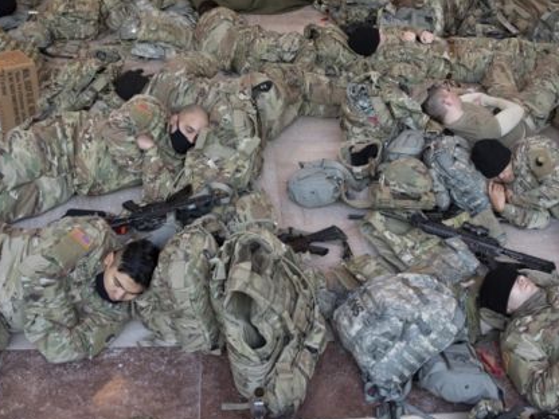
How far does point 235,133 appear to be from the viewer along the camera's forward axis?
563 cm

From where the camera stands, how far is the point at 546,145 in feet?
18.1

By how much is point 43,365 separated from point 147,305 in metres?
0.71

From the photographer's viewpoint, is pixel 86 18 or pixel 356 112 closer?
pixel 356 112

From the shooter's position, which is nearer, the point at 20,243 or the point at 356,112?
the point at 20,243

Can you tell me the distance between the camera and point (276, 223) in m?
5.08

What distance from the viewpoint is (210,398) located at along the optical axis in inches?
169

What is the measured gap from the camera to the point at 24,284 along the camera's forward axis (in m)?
4.12

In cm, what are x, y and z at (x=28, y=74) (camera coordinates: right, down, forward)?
(-208, -112, 622)

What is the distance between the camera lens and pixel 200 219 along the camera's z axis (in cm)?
481

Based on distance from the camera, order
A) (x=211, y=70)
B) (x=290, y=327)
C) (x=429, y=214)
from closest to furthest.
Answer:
(x=290, y=327)
(x=429, y=214)
(x=211, y=70)

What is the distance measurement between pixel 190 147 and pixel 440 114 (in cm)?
199

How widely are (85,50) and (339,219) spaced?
332 centimetres

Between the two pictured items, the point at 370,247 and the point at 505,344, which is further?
the point at 370,247

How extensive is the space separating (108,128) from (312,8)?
4.50 meters

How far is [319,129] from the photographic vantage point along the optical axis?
6829 mm

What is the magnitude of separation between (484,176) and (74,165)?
3.07 metres

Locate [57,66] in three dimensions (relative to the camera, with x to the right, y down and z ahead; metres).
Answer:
(-2.16, -1.39, 7.27)

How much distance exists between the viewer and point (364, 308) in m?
4.32

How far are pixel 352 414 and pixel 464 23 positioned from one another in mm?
5635

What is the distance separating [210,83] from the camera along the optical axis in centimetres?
604

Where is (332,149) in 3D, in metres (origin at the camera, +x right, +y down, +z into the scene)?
(0.48, -0.54, 6.55)

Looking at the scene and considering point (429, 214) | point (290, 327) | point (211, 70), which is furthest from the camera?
point (211, 70)
